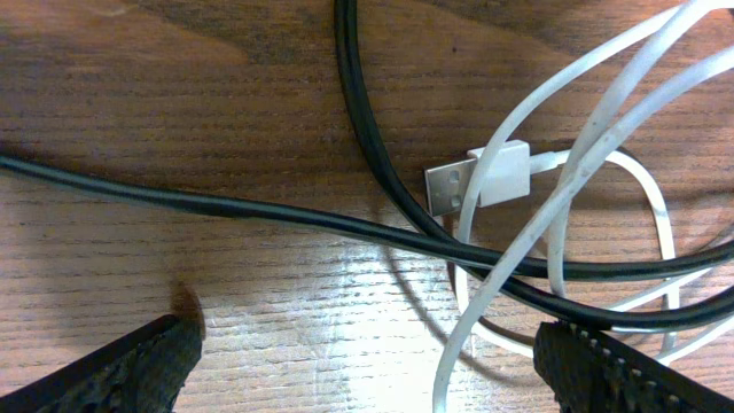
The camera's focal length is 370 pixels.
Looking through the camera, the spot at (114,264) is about 8.9 cm away.
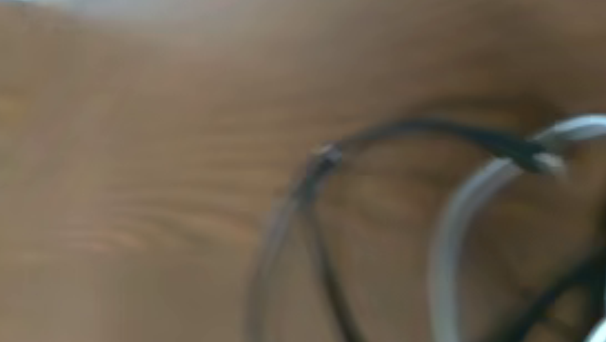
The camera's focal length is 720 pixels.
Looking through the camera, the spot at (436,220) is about 27.8 cm away.
